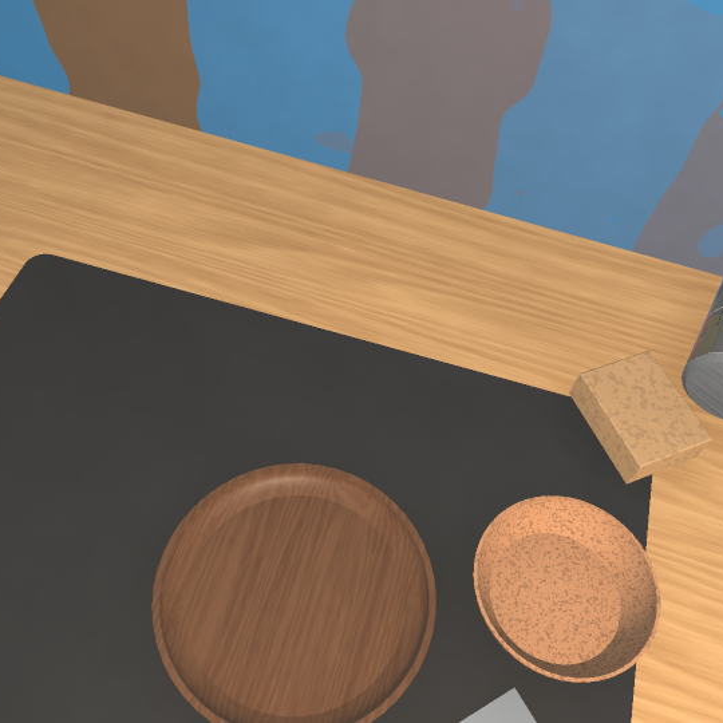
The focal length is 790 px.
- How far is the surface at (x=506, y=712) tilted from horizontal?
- Approx. 0°
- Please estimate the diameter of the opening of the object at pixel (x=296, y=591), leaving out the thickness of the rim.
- Approx. 15.4 cm
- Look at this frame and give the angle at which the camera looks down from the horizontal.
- Approx. 56°
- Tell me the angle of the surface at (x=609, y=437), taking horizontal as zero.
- Approx. 90°
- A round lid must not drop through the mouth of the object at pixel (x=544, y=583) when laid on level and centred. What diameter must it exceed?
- Approx. 10.3 cm
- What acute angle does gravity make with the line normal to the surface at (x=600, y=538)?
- Approx. 58°
